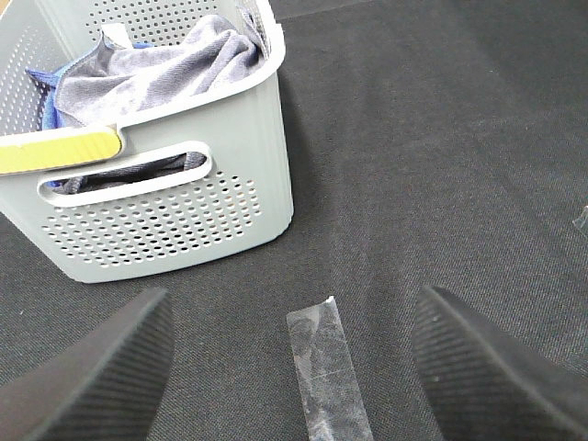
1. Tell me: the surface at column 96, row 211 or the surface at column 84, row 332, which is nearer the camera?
the surface at column 96, row 211
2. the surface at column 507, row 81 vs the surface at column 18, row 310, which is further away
the surface at column 507, row 81
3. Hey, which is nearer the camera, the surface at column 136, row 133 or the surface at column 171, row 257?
the surface at column 136, row 133
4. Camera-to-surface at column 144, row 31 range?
about 61.1 cm
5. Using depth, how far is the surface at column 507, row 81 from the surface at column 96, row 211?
about 48.4 cm
